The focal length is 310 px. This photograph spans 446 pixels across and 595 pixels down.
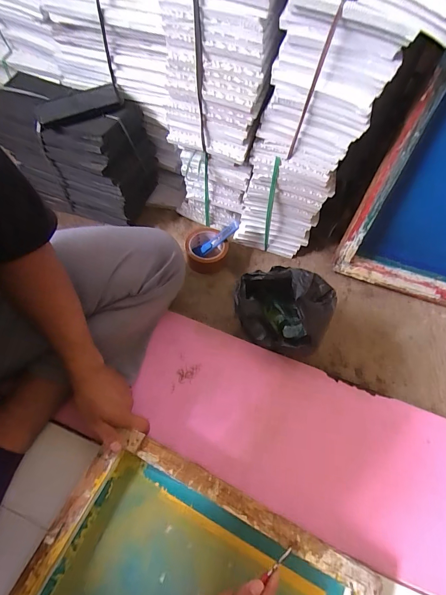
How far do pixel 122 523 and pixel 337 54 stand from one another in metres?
0.751

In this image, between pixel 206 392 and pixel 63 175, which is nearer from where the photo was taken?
pixel 206 392

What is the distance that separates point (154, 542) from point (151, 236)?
19.72 inches

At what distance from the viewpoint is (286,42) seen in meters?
0.421

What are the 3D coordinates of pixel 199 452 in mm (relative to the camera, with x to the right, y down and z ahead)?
(-41, 268, 536)

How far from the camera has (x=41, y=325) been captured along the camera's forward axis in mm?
463

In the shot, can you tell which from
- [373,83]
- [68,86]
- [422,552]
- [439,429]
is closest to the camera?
[373,83]

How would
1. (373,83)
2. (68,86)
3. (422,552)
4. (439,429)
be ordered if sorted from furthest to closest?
(68,86), (439,429), (422,552), (373,83)

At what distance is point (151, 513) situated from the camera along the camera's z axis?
1.643ft

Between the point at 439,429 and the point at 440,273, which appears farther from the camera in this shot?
the point at 440,273

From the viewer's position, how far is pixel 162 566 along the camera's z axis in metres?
0.470

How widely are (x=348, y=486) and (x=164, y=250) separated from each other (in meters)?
0.518

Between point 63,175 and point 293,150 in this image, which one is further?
point 63,175

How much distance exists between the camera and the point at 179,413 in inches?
22.31

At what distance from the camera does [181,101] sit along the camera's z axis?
0.518 meters

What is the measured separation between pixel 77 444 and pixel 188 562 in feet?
0.857

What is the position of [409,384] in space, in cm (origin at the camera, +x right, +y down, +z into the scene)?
(37.3, 17.4, 62.1)

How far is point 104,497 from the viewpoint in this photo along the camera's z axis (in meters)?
0.504

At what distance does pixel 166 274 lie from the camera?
55.3 cm

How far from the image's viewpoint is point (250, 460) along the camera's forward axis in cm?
54.5

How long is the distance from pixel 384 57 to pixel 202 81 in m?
0.257

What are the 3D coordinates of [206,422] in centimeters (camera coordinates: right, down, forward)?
(-3.1, 22.7, 56.5)

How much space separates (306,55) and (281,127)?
107mm
